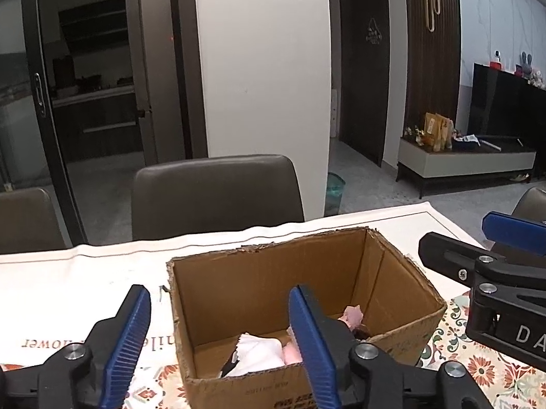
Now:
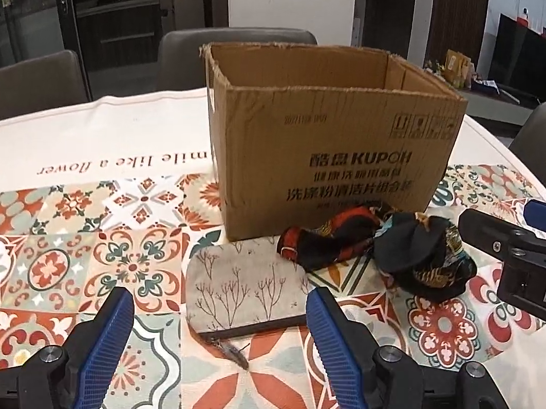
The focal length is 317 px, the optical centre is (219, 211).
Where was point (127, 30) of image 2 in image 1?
[109, 119]
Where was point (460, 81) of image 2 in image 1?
[441, 144]
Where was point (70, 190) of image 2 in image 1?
hidden
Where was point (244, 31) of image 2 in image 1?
[219, 162]
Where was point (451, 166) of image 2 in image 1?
hidden
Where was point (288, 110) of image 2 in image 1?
[248, 387]
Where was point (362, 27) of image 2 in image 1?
[339, 98]
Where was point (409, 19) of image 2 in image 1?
[385, 86]
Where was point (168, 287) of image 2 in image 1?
out of view
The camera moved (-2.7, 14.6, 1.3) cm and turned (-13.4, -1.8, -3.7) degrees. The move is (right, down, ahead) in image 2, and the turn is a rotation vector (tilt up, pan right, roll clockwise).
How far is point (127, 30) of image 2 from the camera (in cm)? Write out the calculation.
Match in image 1: (109, 119)
Lens distortion: too large to triangulate
Depth ~ 275.8 cm
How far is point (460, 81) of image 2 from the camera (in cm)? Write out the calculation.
Match in image 1: (441, 144)
Lens distortion: too large to triangulate
Depth ~ 173.9 cm
